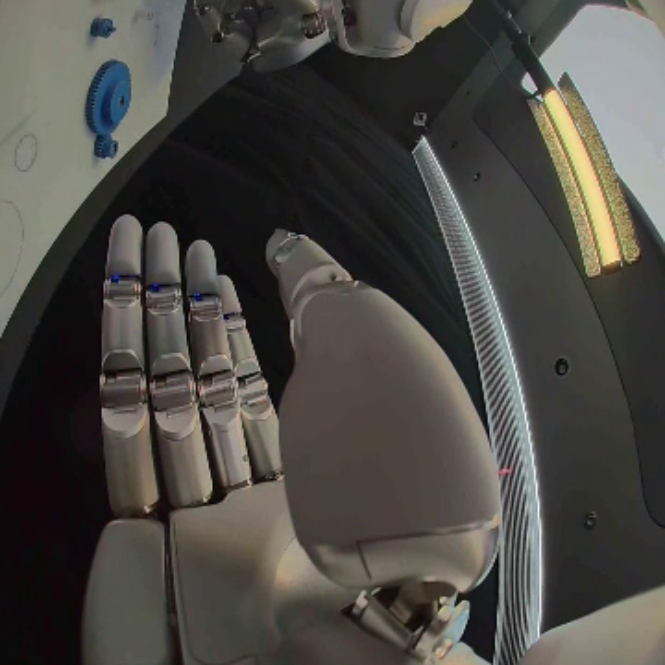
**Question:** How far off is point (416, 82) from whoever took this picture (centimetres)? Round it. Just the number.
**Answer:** 222

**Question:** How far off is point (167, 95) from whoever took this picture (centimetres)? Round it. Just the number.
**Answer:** 24

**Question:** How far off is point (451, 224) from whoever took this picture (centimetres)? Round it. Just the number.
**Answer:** 187

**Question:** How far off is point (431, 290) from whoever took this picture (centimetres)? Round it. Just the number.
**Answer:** 125

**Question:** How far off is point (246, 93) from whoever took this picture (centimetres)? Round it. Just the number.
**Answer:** 97

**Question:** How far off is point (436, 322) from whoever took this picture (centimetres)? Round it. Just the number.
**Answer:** 115

